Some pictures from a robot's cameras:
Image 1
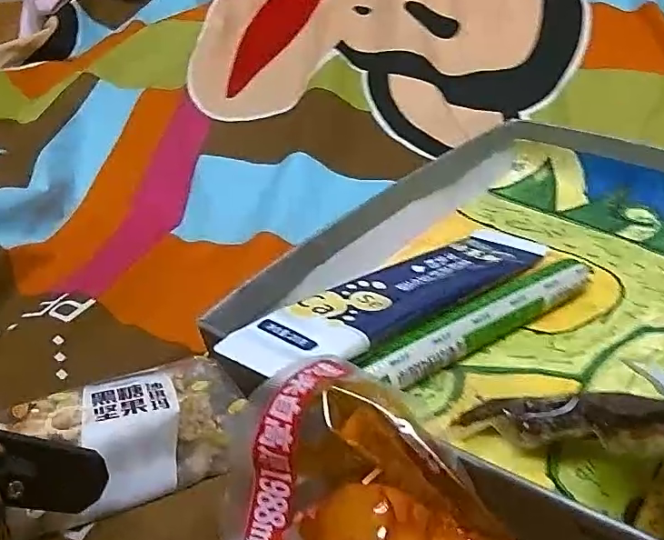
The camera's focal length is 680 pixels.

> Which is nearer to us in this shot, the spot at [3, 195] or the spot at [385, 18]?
The spot at [3, 195]
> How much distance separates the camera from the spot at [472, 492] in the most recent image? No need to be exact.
179 millimeters
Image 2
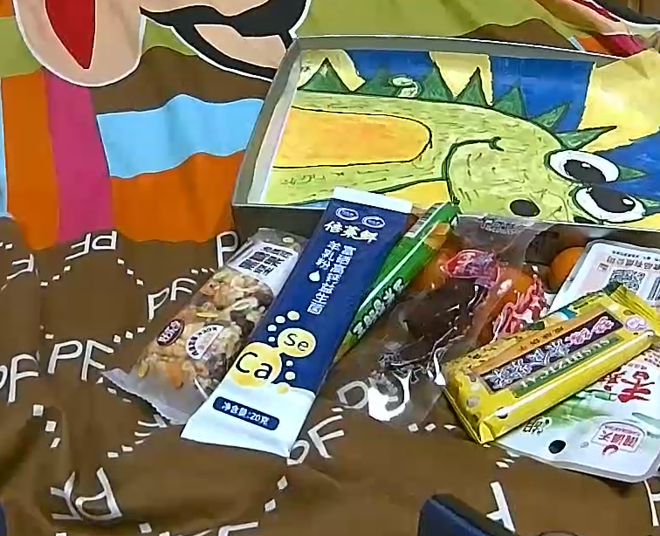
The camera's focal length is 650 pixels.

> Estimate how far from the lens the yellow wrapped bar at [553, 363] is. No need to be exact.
275 millimeters
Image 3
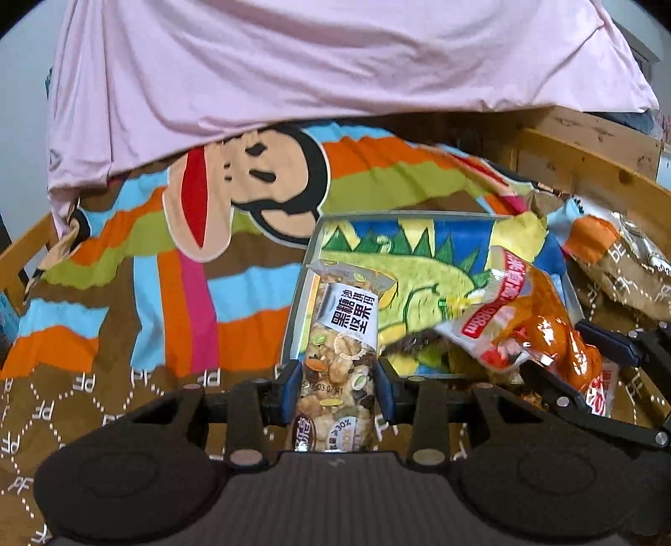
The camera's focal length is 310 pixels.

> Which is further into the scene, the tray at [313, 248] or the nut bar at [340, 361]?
The tray
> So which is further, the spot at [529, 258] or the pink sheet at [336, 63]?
The pink sheet at [336, 63]
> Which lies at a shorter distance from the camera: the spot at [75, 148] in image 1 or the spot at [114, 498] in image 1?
The spot at [114, 498] in image 1
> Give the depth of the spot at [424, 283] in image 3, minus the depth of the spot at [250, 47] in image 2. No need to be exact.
-154 millimeters
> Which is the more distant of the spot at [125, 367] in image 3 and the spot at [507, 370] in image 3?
The spot at [125, 367] in image 3
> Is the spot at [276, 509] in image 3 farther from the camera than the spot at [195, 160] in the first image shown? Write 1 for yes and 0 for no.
0
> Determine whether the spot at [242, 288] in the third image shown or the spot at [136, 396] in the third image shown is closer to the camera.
The spot at [136, 396] in the third image shown
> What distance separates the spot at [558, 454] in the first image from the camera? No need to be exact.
220 millimeters
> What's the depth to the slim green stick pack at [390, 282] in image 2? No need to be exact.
327 millimeters
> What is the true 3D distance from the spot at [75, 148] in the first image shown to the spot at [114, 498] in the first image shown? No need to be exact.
305 millimeters
